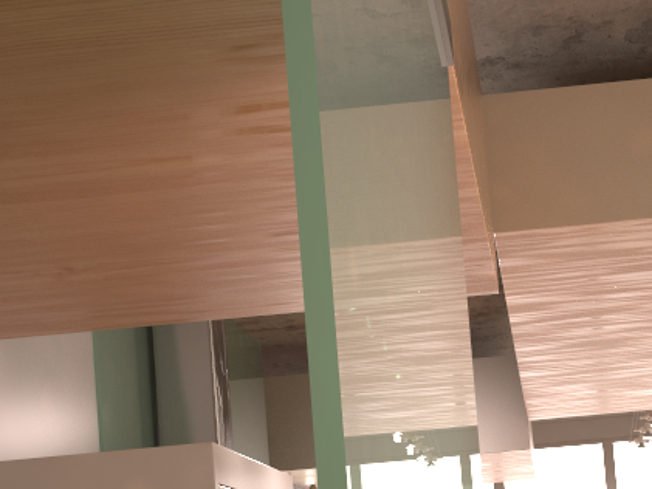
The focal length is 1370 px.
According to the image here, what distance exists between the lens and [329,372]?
0.66 meters

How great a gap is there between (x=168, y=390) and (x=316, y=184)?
207 inches

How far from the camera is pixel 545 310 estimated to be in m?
4.96

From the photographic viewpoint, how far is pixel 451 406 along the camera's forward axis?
56.2 inches

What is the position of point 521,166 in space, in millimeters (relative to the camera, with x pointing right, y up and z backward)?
(553, 221, -3939)

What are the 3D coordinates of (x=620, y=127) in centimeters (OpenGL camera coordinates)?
(83, 33, -392)

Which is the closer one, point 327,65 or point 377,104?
point 327,65

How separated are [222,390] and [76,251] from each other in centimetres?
281

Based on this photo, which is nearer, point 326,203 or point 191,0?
point 326,203

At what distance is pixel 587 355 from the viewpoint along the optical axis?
19.5 ft

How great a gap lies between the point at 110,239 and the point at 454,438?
5.94 feet

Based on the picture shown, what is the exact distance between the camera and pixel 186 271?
3432 mm

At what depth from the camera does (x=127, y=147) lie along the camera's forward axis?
256 cm

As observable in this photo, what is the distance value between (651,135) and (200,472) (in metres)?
1.60

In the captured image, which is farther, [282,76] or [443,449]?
[282,76]

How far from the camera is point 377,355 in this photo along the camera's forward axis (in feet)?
2.69

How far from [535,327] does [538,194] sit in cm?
144

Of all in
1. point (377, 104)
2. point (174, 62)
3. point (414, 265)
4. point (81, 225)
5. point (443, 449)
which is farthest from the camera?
point (81, 225)

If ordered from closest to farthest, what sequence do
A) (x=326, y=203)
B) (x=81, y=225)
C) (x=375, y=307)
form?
1. (x=326, y=203)
2. (x=375, y=307)
3. (x=81, y=225)

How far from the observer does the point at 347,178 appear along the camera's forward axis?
0.77 meters

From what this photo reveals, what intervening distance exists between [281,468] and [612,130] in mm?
4663

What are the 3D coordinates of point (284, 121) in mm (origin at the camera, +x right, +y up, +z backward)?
(-68, 207, -2470)

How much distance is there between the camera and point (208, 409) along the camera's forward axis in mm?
5821
